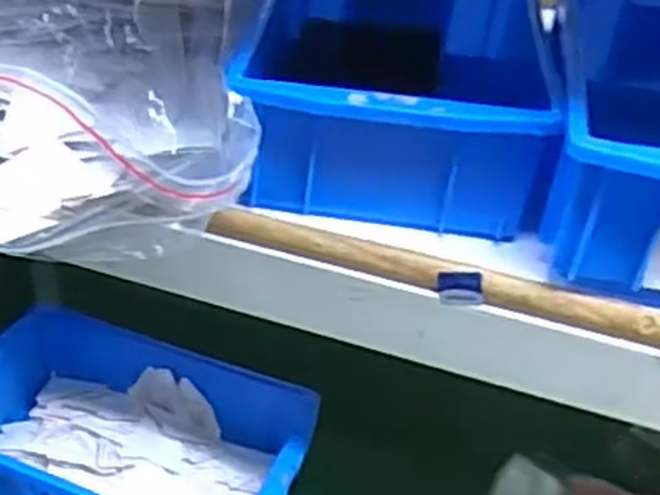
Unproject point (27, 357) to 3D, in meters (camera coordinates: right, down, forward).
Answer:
(-0.191, 0.070, 0.573)

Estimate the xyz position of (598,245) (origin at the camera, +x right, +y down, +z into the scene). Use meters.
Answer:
(0.099, -0.001, 0.374)

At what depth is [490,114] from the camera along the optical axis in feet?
1.230

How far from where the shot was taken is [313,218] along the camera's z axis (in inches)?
15.79

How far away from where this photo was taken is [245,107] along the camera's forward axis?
0.369 meters

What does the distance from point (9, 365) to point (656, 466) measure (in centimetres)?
40.7

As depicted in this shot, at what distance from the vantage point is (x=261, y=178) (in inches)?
15.95

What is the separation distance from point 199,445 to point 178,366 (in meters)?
0.051

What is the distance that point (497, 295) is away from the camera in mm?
399

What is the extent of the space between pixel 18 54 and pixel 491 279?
0.236 metres

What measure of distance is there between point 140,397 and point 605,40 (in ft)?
1.117

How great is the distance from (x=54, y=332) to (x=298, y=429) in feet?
0.570

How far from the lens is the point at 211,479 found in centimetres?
54.4

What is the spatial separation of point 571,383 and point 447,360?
0.055 metres

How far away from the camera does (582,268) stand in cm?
38.2

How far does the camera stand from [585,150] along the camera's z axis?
0.353 m

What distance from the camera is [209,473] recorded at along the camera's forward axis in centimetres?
54.6

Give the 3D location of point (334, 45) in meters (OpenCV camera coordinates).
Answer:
(0.001, -0.111, 0.523)
